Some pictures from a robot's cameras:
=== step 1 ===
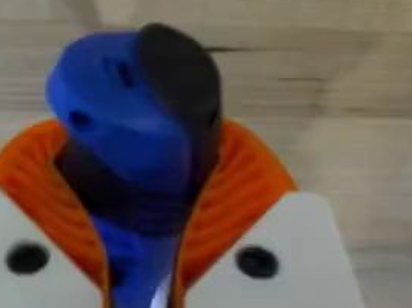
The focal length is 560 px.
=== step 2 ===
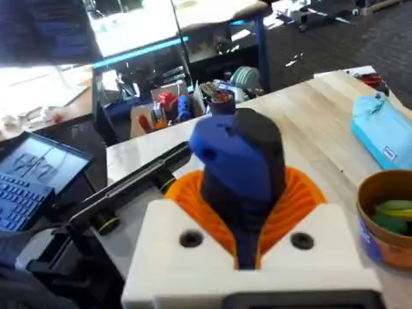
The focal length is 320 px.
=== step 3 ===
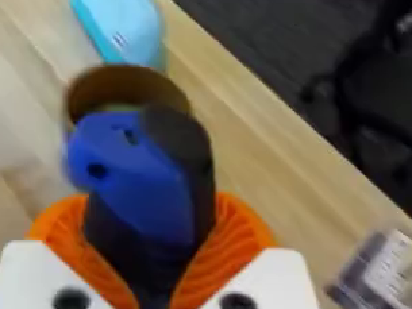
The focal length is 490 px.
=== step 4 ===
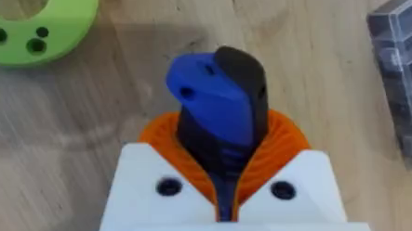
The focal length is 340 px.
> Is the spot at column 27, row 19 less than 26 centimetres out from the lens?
yes
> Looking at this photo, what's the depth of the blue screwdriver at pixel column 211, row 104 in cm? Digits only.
15.2
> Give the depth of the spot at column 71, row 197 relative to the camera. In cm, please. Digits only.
23.9
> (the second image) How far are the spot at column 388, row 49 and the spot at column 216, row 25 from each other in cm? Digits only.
184.9
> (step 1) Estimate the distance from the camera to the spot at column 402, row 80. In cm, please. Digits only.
30.4
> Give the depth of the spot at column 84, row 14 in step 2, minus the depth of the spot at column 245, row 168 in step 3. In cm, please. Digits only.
72.3
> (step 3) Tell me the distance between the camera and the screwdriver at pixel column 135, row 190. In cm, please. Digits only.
14.7
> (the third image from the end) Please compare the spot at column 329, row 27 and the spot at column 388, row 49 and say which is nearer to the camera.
spot at column 388, row 49
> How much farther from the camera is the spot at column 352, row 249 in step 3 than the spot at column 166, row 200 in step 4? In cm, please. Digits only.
46.9
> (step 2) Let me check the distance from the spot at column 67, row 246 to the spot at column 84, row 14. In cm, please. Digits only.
122.1
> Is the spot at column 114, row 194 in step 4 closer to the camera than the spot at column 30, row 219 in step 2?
yes
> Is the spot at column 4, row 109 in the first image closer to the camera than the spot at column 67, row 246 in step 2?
yes
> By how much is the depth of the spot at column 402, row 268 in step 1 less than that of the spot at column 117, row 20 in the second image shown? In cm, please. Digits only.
181.6
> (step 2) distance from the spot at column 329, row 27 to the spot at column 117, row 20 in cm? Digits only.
257.1
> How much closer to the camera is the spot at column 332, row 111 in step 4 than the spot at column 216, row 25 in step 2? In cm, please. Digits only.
180.7
